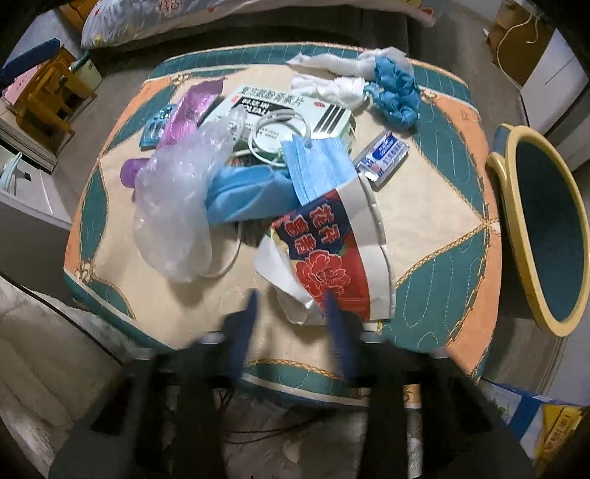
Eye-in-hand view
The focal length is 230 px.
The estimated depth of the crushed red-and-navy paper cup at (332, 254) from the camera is 4.9 inches.
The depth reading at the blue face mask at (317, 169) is 5.7 inches.
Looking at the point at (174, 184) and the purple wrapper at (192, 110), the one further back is the purple wrapper at (192, 110).
